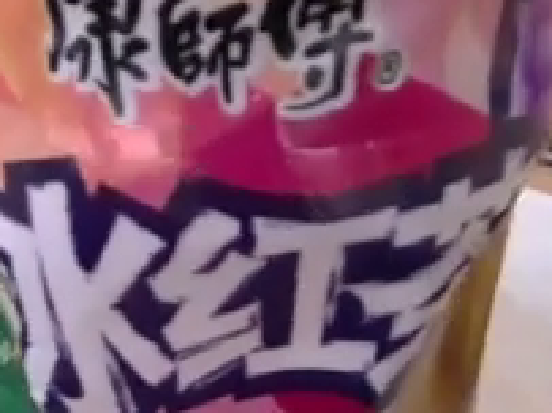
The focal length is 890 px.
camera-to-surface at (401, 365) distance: 3.0 inches
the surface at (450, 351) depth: 3.2 inches
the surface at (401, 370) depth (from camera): 3.0 inches
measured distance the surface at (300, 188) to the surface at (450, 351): 1.1 inches
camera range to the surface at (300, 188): 2.5 inches
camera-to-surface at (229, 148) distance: 2.4 inches
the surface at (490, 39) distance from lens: 2.5 inches
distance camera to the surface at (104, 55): 2.3 inches
